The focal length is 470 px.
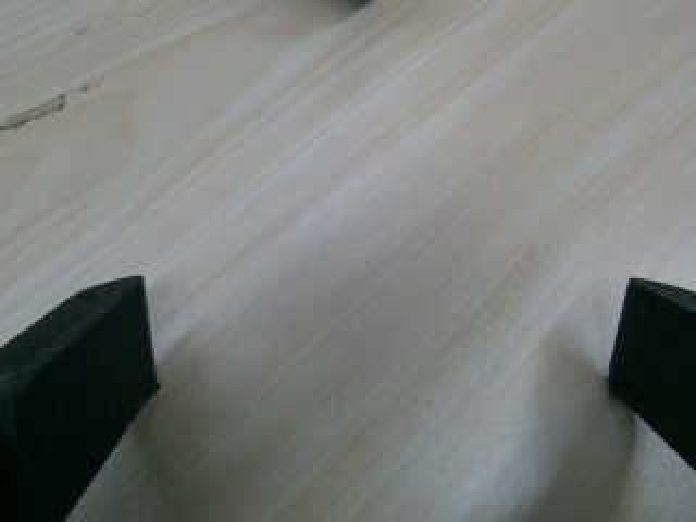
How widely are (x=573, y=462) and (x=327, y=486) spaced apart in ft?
0.158

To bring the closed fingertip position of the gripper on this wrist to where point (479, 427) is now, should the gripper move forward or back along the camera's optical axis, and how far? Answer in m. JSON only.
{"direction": "back", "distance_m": 0.019}

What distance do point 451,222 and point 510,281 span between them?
20 mm

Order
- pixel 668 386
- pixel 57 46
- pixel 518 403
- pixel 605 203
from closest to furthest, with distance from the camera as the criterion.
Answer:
pixel 668 386, pixel 518 403, pixel 605 203, pixel 57 46

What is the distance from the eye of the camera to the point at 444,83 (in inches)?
5.39

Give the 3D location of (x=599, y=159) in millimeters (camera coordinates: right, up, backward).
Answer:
(66, 27, -125)

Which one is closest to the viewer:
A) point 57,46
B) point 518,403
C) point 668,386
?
point 668,386

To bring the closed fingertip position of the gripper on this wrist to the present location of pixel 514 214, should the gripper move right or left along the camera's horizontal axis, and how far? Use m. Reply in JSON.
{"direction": "right", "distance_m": 0.034}

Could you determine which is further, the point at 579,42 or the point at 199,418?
the point at 579,42

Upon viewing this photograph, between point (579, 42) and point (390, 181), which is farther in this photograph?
point (579, 42)

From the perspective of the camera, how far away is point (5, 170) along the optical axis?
0.397 ft

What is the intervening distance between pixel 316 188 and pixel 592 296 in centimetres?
7.0

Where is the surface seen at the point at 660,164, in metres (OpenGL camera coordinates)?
(0.082, 0.025, -0.125)

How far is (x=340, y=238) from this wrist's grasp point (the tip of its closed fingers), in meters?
0.016

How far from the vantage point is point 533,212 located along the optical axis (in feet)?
0.386

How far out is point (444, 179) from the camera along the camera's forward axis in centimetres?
12.2

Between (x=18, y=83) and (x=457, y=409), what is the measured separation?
149 millimetres

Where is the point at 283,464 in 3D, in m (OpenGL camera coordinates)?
(-0.013, -0.040, -0.092)

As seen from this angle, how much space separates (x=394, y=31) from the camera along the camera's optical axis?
0.481 feet

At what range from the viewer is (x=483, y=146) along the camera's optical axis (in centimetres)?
12.7

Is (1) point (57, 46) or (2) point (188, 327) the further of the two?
(1) point (57, 46)

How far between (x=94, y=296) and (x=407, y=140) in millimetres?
87

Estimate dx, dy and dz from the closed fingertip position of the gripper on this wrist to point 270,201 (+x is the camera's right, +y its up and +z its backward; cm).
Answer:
(-2.7, 2.3, -0.5)

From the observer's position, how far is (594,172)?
0.404 ft

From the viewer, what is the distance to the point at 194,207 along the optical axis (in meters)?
0.117

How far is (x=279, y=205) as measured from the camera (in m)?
0.118
